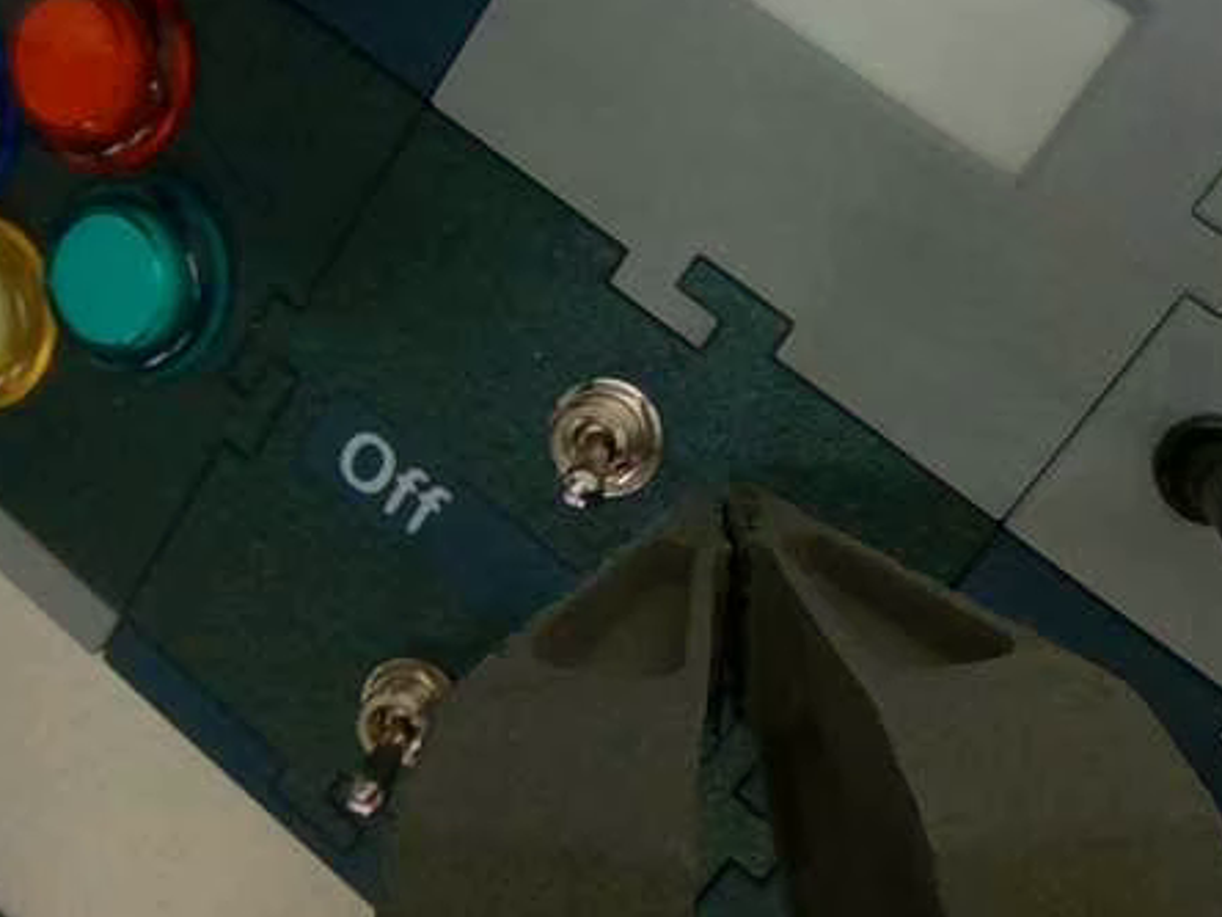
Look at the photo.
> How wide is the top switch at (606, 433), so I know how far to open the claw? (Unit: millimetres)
About 17 millimetres across.
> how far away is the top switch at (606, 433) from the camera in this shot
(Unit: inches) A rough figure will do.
It's about 7 inches away.
